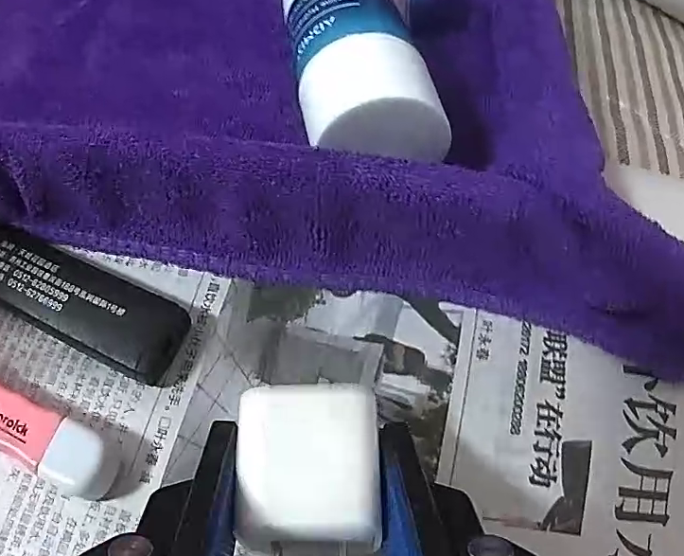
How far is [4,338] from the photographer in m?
0.14

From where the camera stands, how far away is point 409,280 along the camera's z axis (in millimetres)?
140

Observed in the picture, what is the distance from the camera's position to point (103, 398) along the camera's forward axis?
133mm

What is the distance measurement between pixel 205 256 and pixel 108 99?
0.264ft

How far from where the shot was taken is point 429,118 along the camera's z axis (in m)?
0.14

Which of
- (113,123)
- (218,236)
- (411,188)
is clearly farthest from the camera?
(113,123)

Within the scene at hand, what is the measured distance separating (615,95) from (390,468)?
17.0 centimetres

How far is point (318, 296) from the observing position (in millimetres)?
149

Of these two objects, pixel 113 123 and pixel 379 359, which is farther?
pixel 113 123

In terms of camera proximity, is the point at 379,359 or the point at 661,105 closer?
the point at 379,359

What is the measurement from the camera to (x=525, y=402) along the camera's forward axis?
0.13 metres

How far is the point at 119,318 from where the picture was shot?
13.3cm

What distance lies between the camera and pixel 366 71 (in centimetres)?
13.6

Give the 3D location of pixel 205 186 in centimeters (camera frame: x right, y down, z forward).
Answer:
(-3.0, -2.1, 12.7)

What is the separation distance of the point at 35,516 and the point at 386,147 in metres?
0.12

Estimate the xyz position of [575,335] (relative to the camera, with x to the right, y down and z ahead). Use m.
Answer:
(0.060, 0.014, 0.139)

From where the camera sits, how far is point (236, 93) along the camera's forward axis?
0.18 metres

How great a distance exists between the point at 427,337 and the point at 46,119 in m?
0.15

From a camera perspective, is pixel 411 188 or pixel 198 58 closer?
pixel 411 188

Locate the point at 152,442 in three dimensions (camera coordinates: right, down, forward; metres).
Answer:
(-0.044, 0.038, 0.127)

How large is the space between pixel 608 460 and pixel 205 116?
0.15m

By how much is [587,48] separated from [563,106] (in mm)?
102

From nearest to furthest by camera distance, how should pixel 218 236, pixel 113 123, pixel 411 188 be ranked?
pixel 411 188 < pixel 218 236 < pixel 113 123
